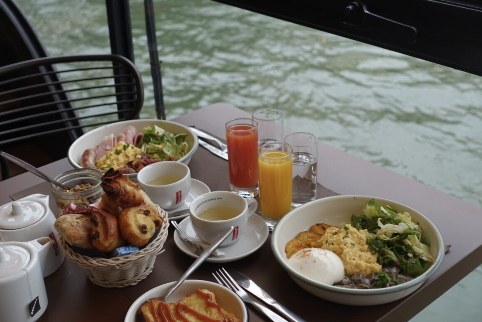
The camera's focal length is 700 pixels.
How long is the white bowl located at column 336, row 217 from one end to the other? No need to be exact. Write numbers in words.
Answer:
ten inches
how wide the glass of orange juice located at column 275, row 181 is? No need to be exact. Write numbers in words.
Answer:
two inches
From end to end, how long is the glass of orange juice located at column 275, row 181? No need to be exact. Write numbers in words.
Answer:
six inches
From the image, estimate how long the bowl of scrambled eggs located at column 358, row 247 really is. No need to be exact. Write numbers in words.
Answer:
ten inches
